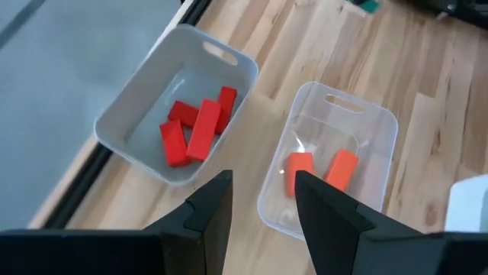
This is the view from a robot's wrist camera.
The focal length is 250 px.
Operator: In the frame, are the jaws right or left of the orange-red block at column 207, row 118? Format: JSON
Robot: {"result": "right"}
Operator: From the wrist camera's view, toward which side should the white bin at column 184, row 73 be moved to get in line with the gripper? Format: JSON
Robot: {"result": "right"}
